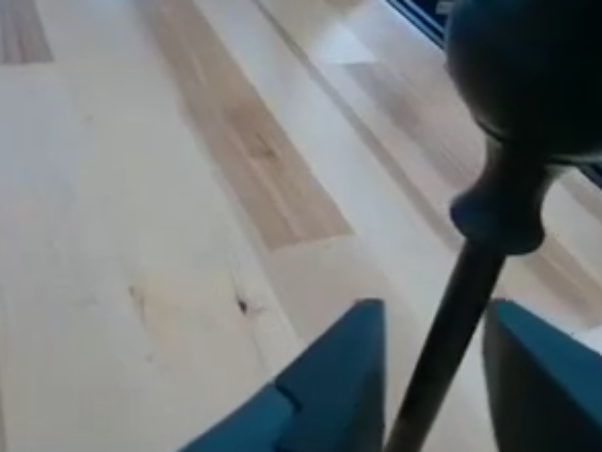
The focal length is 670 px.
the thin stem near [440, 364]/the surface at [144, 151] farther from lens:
the surface at [144, 151]
